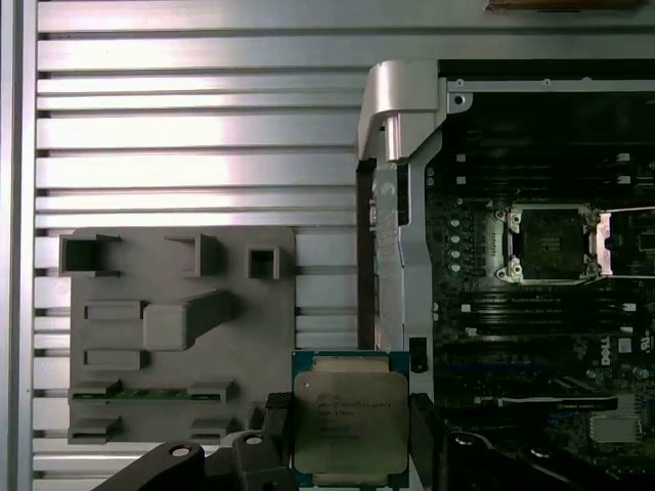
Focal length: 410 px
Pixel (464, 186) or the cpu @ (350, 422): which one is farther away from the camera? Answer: It's pixel (464, 186).
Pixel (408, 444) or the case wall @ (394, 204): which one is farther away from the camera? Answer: It's the case wall @ (394, 204).
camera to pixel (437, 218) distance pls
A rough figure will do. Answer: 38 cm, roughly.
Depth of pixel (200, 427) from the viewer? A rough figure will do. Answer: Somewhere near 37 cm.
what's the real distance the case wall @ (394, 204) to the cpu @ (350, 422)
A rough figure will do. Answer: That's roughly 14 cm.
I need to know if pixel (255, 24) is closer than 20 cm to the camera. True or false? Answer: false
